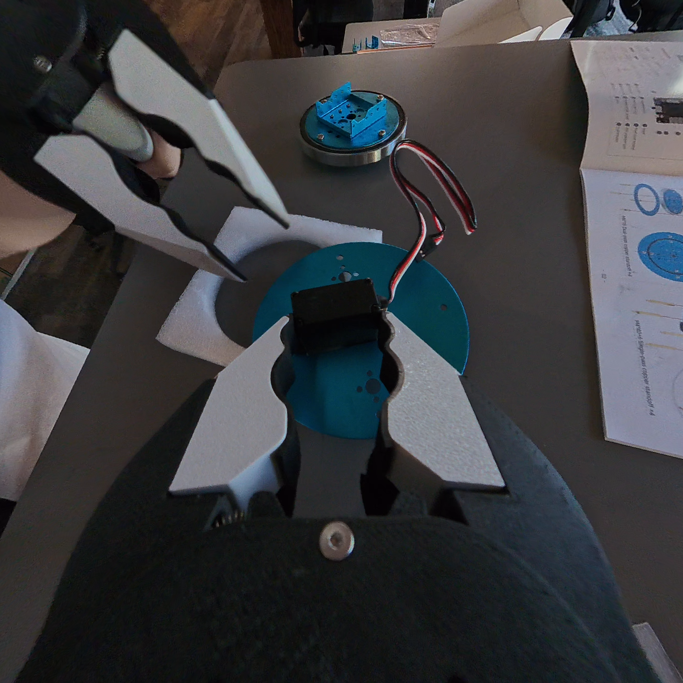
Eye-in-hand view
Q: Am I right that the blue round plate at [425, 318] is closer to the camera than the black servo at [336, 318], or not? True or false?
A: false
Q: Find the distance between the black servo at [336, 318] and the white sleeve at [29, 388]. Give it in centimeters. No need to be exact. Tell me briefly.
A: Roughly 25 cm in a straight line.
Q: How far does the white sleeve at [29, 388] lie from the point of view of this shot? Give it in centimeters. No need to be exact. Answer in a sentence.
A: The depth is 22 cm.
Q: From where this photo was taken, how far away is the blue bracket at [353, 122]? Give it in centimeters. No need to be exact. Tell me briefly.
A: Approximately 22 cm.
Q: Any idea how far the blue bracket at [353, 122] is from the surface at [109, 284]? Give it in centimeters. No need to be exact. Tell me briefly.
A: Approximately 205 cm.
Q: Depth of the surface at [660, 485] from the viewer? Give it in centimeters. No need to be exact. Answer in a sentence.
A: It's roughly 14 cm from the lens.
